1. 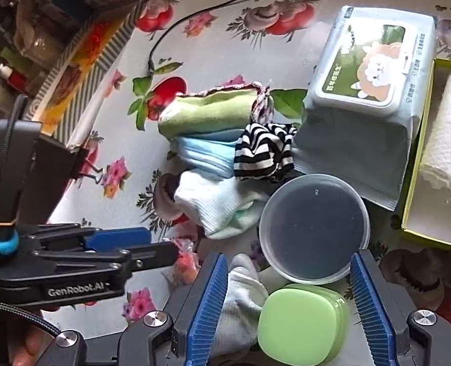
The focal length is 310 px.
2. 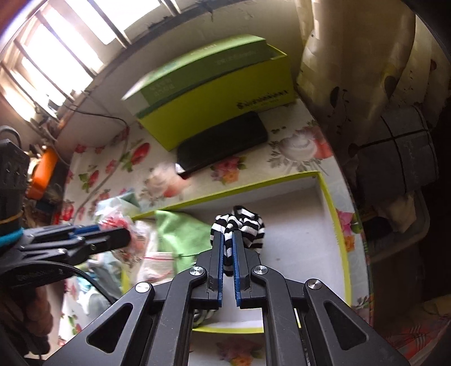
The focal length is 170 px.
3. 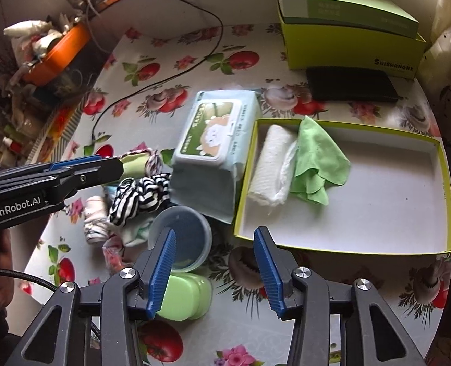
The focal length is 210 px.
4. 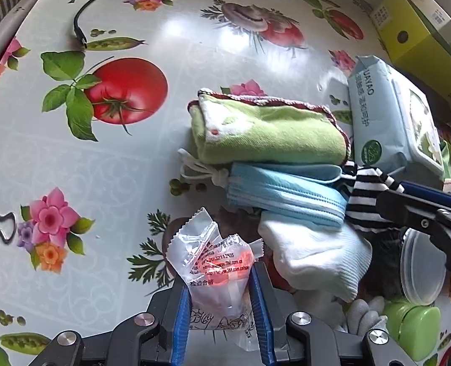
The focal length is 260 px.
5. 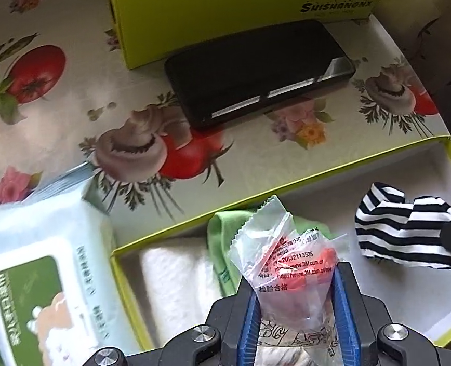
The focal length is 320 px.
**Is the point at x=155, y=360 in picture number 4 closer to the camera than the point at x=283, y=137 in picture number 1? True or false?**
True

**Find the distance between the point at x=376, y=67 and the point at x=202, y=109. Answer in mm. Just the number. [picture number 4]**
194

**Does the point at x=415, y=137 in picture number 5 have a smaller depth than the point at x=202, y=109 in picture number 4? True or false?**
False

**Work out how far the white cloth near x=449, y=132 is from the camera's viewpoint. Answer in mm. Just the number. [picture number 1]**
182

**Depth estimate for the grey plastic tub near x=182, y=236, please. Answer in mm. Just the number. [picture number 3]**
208

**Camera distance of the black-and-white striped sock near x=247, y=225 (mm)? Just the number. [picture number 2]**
134

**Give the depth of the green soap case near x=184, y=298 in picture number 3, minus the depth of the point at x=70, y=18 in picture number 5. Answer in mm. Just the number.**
-98

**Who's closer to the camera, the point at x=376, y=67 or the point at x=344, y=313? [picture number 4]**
point at x=344, y=313

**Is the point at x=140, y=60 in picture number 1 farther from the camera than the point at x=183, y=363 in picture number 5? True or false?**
True

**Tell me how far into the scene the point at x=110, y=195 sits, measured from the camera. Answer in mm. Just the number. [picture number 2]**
362

